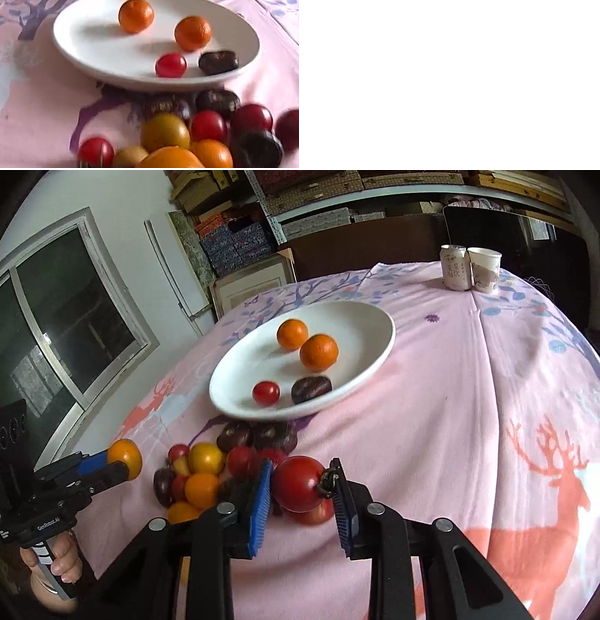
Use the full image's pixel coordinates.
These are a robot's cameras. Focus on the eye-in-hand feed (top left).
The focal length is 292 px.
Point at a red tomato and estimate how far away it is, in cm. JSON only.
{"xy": [170, 64], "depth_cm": 29.0}
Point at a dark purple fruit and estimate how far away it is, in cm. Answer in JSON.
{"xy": [218, 62], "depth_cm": 30.3}
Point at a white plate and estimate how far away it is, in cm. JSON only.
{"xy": [87, 39], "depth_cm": 35.0}
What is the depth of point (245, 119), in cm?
24.1
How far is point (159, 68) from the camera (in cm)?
29.1
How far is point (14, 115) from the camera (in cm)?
24.6
